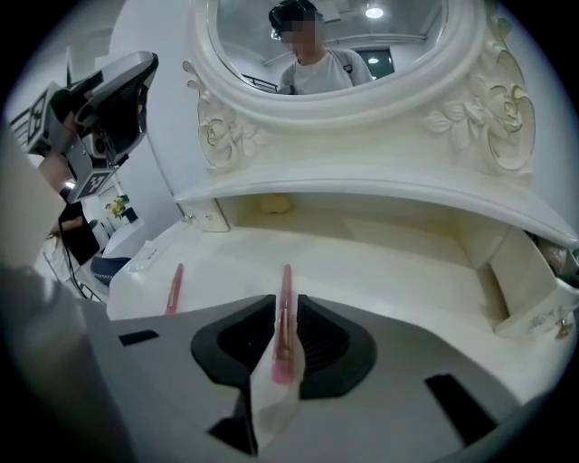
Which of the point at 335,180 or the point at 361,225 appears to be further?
the point at 361,225

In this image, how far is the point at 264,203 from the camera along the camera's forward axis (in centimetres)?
27.2

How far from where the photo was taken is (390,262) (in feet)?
0.42

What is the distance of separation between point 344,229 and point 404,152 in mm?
144

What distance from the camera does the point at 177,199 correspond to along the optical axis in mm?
253

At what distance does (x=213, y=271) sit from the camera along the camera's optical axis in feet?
0.57

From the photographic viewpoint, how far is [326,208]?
0.25 meters

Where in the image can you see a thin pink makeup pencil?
[284,330]

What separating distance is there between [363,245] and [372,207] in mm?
87

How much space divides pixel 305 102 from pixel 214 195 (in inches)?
7.53

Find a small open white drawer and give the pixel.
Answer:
(529, 290)

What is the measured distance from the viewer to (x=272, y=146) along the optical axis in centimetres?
23.1

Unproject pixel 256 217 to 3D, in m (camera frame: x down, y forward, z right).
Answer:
(-0.025, 0.278, -0.070)

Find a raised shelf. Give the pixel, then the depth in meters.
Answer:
(381, 191), 0.095 meters

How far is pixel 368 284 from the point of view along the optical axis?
0.387ft

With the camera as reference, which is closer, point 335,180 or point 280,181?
point 335,180

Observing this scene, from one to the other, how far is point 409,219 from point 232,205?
0.31 meters

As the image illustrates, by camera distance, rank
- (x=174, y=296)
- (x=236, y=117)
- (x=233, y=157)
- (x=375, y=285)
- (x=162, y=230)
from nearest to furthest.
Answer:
(x=375, y=285), (x=174, y=296), (x=236, y=117), (x=233, y=157), (x=162, y=230)

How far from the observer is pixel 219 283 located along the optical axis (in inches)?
6.09

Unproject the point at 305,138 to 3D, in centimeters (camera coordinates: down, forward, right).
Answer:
(-14.7, 19.7, 2.4)
